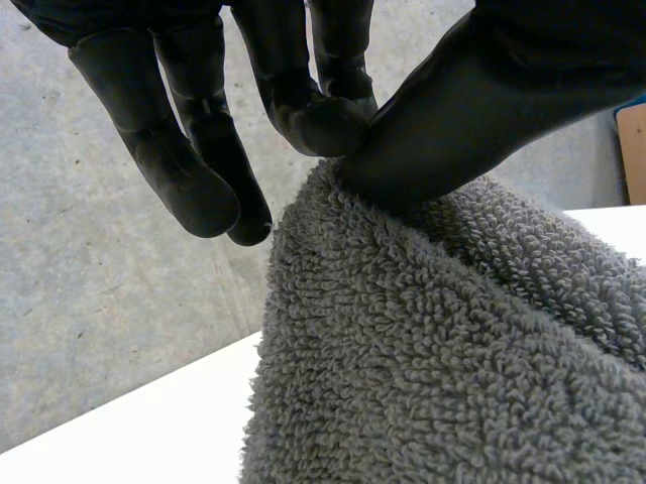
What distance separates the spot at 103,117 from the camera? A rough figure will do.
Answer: About 54 cm
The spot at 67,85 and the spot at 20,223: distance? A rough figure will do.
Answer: About 19 cm
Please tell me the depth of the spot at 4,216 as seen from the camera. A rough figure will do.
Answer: About 49 cm
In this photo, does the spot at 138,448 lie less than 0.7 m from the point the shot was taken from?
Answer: Yes
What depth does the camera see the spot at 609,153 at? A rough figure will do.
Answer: About 116 cm
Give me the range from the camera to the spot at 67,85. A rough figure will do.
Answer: About 51 cm
